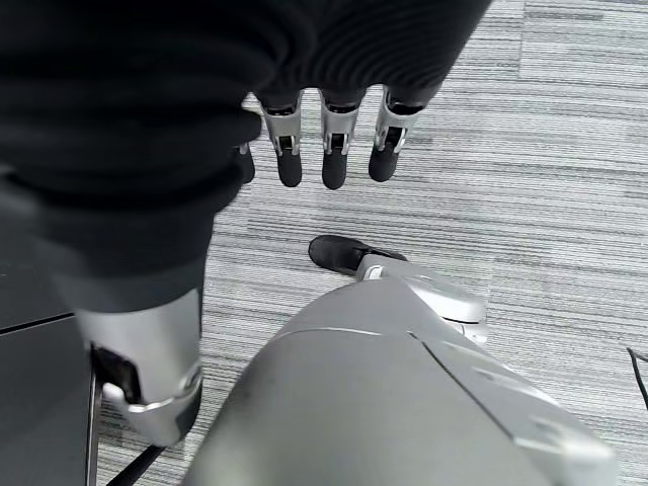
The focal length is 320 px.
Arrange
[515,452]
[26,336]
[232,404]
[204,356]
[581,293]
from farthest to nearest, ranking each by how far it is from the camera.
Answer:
[204,356], [581,293], [26,336], [232,404], [515,452]

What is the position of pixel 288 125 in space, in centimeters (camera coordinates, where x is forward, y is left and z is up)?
(14.4, 0.9, 6.1)

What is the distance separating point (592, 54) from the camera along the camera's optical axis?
499 millimetres

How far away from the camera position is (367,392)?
7.5 cm

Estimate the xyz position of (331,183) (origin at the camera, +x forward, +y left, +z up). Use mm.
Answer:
(195, -14, 47)

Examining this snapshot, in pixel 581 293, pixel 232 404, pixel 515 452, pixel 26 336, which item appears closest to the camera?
pixel 515 452

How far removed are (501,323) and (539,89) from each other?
0.385m

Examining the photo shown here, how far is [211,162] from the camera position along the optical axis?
0.198 feet

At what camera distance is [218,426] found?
7.8 cm

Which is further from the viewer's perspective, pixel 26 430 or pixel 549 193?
pixel 549 193

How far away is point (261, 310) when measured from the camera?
60.2cm

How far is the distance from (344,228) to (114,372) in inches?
20.34

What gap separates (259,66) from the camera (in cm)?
6.2

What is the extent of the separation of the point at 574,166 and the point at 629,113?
11.7cm

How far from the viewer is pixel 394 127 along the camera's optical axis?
14.0 centimetres

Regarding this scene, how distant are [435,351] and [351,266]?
440mm

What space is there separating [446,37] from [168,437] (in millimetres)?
121

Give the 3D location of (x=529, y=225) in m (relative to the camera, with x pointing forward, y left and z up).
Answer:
(0.519, -0.359, 0.056)

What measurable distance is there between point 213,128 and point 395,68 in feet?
0.168

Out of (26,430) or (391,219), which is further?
(391,219)

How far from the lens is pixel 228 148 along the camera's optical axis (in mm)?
63

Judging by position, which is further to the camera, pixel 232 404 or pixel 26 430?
pixel 26 430

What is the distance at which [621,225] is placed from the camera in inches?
19.64
